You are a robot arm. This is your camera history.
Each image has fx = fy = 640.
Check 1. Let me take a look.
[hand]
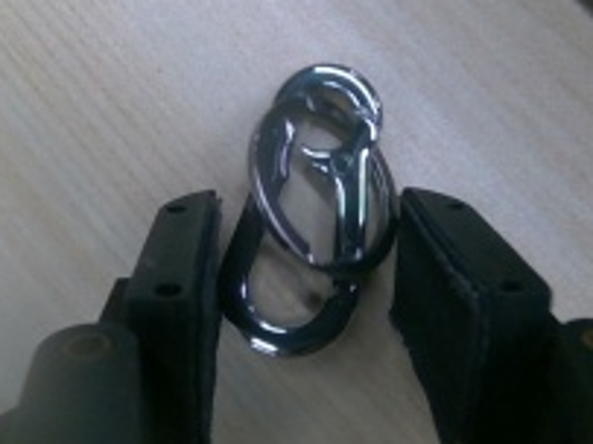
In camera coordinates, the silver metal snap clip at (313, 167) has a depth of 0.102 m.
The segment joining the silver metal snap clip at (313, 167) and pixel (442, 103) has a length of 0.030 m.
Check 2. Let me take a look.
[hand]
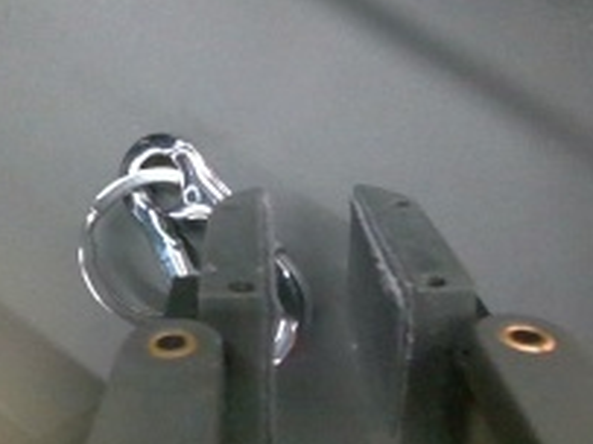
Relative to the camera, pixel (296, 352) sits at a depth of 0.126 m.
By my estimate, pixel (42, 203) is 0.128 m from the camera.
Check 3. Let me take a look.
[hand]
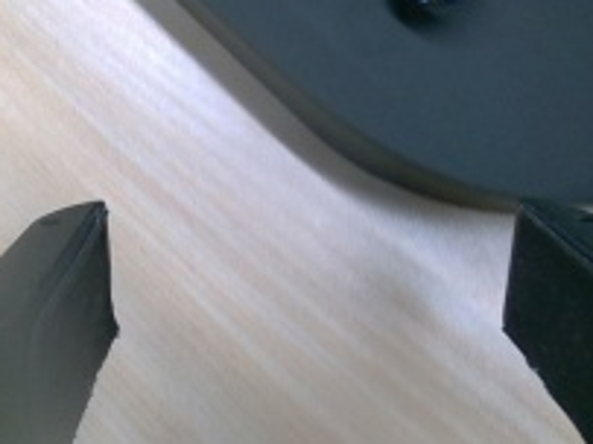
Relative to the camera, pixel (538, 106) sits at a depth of 0.161 m.
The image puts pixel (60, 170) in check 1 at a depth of 0.113 m.
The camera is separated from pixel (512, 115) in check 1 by 0.117 m.
